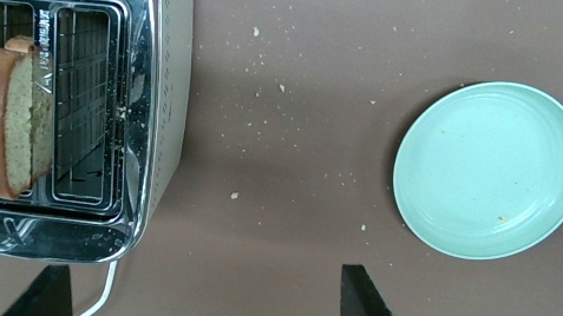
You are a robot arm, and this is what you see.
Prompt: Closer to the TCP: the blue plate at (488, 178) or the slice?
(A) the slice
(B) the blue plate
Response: (A) the slice

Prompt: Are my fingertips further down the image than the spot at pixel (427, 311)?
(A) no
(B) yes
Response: (A) no

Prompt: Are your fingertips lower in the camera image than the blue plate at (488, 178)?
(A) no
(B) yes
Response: (B) yes

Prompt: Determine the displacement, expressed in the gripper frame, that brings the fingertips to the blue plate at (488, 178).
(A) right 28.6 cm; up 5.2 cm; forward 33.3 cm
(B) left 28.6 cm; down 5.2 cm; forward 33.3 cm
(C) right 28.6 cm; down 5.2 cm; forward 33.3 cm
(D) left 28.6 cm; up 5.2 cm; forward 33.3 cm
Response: (C) right 28.6 cm; down 5.2 cm; forward 33.3 cm

